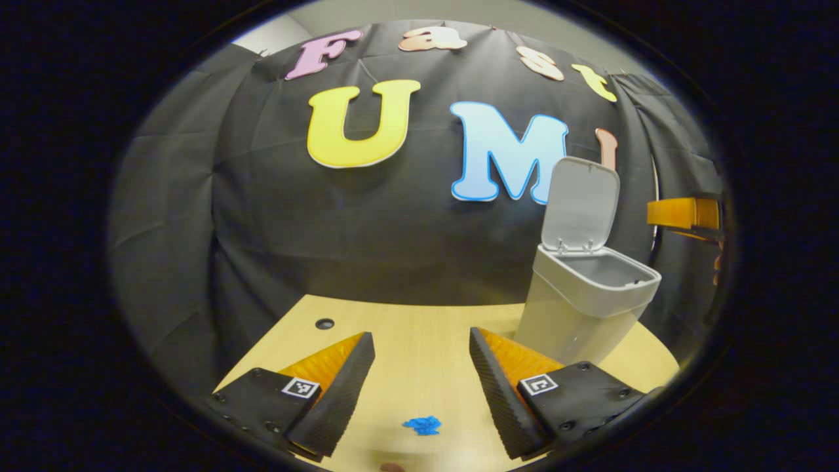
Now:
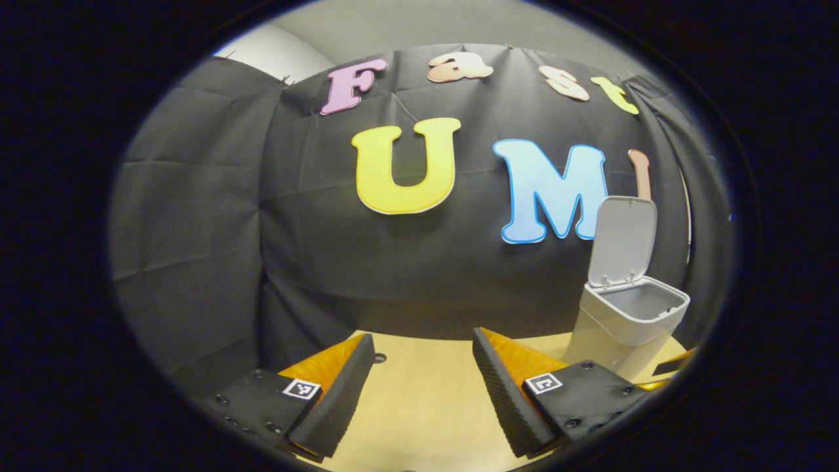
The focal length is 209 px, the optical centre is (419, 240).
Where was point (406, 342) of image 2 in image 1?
[354, 306]
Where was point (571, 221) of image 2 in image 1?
[526, 184]
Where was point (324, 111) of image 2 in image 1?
[288, 76]
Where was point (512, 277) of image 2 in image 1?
[462, 236]
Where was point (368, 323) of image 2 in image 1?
[316, 286]
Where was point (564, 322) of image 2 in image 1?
[518, 287]
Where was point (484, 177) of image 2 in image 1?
[439, 136]
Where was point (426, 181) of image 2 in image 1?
[377, 136]
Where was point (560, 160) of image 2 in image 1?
[520, 126]
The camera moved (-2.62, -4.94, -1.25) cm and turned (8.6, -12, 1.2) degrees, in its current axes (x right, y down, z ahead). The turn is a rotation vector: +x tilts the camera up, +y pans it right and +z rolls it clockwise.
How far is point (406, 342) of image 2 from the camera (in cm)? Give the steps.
Match in image 1: (354, 306)
Lens distortion: too large to triangulate
Depth by eye ≈ 60.6 cm
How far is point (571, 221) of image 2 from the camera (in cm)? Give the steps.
Match in image 1: (526, 184)
Lens distortion: too large to triangulate
Depth by eye ≈ 46.8 cm
